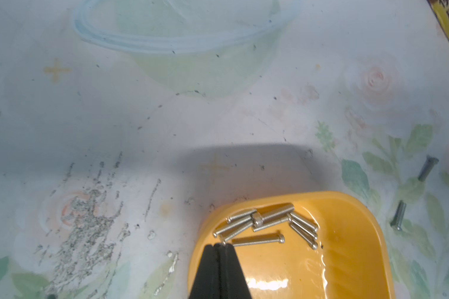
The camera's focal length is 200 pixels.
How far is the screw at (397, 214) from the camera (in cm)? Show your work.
Physical span ≈ 3.5 cm
Opposite edges: (395, 229), (400, 200)
Span in pixels = √((400 - 395)² + (229 - 200)²) = 29 px
Distance from the camera = focal length × physical span / span in pixels = 200 × 3.5 / 29 = 24.1 cm
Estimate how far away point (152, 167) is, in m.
0.205
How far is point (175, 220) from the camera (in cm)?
20.2
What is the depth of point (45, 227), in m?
0.184
